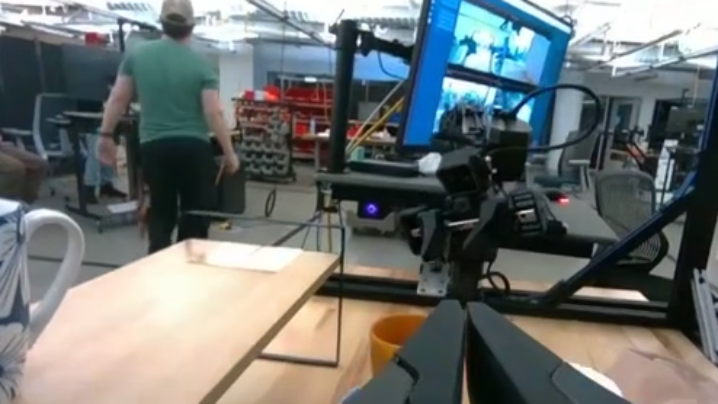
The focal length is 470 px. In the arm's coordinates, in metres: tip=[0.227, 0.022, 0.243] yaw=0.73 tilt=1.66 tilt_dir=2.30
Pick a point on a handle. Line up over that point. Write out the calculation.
Handle: at (37, 218)
Spot straight below the gripper: below the image
Error right in the image: about -0.220 m
Error up in the image: about 0.147 m
Image right, in the arm's axes = (cos(yaw), sin(yaw)) = (cos(0.73), sin(0.73)) = (0.745, 0.667)
Image up, in the arm's axes = (-sin(yaw), cos(yaw)) = (-0.667, 0.745)
Move = error right * image right + error up * image up = -0.220 * (0.745, 0.667) + 0.147 * (-0.667, 0.745) = (-0.262, -0.037) m
Goal = tip + move = (0.227, 0.022) + (-0.262, -0.037) = (-0.035, -0.015) m
Distance to move = sqrt((-0.262)^2 + (-0.037)^2) = 0.265 m
Lined up already (within 0.02 m)? 0.265 >= 0.02, so no
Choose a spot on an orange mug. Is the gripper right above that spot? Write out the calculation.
Orange mug: at (396, 327)
Spot straight below the gripper: below the image
Error right in the image: about -0.026 m
Error up in the image: about 0.365 m
Image right, in the arm's axes = (cos(yaw), sin(yaw)) = (cos(0.73), sin(0.73)) = (0.745, 0.667)
Image up, in the arm's axes = (-sin(yaw), cos(yaw)) = (-0.667, 0.745)
Move = error right * image right + error up * image up = -0.026 * (0.745, 0.667) + 0.365 * (-0.667, 0.745) = (-0.263, 0.255) m
Goal = tip + move = (0.227, 0.022) + (-0.263, 0.255) = (-0.036, 0.277) m
Distance to move = sqrt((-0.263)^2 + 0.255^2) = 0.366 m
Lined up (within 0.02 m)? 0.366 >= 0.02, so no
